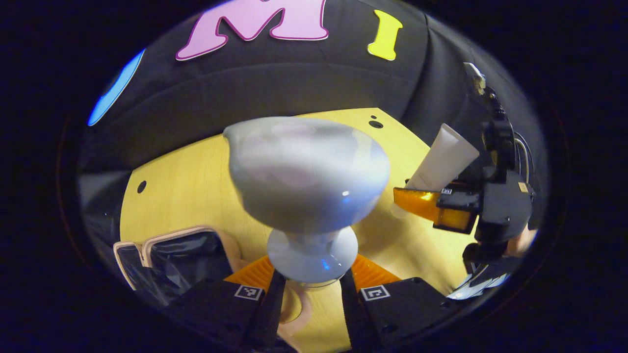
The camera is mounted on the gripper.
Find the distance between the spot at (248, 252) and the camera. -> 241 millimeters
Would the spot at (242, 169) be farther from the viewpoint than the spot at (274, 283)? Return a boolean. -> false
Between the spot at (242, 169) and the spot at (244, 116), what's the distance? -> 470 millimeters
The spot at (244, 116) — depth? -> 414 millimeters
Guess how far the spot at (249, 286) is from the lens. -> 66 millimeters
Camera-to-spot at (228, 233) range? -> 257 millimeters
